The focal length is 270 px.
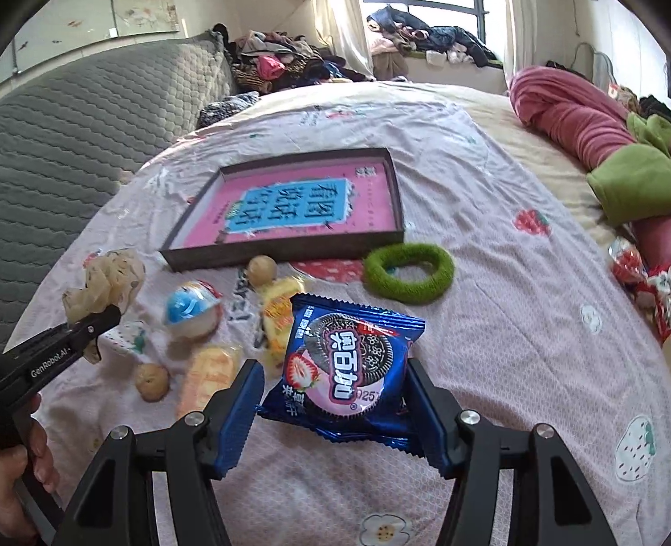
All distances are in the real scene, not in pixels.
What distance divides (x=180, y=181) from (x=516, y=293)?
64.2cm

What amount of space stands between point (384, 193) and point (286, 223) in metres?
0.14

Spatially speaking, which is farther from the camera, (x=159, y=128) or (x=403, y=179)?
(x=159, y=128)

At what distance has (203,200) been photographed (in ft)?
1.32

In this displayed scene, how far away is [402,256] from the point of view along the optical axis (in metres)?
0.26

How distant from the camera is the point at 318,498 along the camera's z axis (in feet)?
0.41

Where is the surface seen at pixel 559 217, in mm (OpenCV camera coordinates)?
(336, -91, 302)

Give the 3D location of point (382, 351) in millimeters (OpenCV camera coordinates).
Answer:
(19, 32, 107)

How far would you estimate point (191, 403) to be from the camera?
0.508ft

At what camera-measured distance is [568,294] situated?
0.677 ft

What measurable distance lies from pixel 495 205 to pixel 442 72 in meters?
2.66

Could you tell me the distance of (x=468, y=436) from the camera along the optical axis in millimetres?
60

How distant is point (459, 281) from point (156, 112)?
1.19 m

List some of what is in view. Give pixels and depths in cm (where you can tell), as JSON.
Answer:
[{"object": "green ring", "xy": [409, 271]}, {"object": "strawberry-print sheet", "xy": [491, 320], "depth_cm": 20.3}, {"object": "grey headboard", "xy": [68, 129]}, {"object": "red wrapper", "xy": [638, 271]}, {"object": "scrunchie", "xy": [106, 285], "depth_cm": 15.7}, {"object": "blue cookie packet", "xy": [349, 365], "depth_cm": 10.3}]

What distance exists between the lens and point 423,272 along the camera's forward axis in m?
0.26

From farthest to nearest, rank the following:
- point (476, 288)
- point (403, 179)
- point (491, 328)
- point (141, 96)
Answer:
1. point (141, 96)
2. point (403, 179)
3. point (476, 288)
4. point (491, 328)

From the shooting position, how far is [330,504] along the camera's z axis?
122 millimetres

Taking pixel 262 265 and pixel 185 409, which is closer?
pixel 185 409
